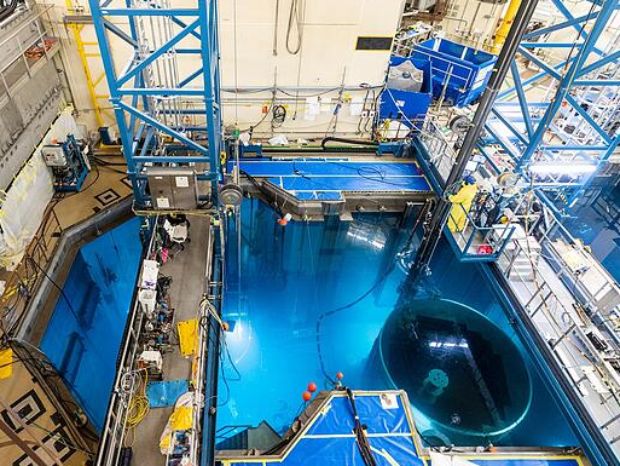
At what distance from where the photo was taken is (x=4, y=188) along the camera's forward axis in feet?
25.1

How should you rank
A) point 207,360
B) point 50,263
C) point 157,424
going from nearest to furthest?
point 157,424, point 207,360, point 50,263

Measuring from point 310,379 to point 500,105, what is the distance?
10.4 metres

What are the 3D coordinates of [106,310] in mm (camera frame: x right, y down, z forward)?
(-4534, 1729, 8554)

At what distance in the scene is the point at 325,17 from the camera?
10378 millimetres

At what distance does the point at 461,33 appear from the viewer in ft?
64.0

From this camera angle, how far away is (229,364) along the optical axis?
8293 millimetres

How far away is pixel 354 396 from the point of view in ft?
22.6

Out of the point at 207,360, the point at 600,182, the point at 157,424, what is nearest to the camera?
the point at 157,424

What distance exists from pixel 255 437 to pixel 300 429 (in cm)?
97

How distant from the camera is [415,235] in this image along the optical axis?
37.3 ft

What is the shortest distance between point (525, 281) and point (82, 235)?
9.39 meters

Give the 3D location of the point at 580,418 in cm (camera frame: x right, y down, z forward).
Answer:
(401, 281, 684)

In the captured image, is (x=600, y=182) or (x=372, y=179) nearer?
(x=372, y=179)

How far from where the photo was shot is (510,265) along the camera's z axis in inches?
330

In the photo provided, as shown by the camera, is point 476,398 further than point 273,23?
No

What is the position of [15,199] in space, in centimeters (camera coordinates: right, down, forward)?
(-602, -70, 762)

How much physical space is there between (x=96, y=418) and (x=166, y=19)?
8355 millimetres

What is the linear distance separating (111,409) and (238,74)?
8.92m

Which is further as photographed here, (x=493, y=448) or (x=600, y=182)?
(x=600, y=182)

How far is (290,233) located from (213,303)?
4058mm

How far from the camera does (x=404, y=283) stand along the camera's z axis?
10398 mm

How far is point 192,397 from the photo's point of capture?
16.9ft
